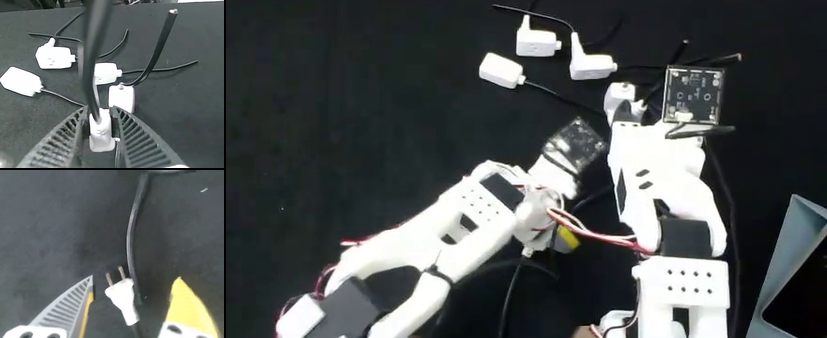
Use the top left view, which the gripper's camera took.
**Question:** Would you say the white socket block @ [121, 97] lies more than 50 cm from where the camera is? Answer in JSON.
**Answer:** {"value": false}

**Question:** In the actual world, the white socket block @ [121, 97] is how far from the point at [31, 34]? Use centimetres. Answer in JSON.
**Answer:** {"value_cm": 20.4}

**Question:** Distance of the point at [28, 56] from the lens? Use centimetres. Answer in JSON.
**Answer:** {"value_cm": 32.8}

**Question:** The point at [117, 102] vs the point at [217, 84], which is nearer the lens? Answer in JSON.
**Answer:** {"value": "point at [117, 102]"}

**Question:** Which has the larger depth value, the point at [192, 132] or the point at [31, 34]? Answer in JSON.
**Answer:** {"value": "point at [31, 34]"}

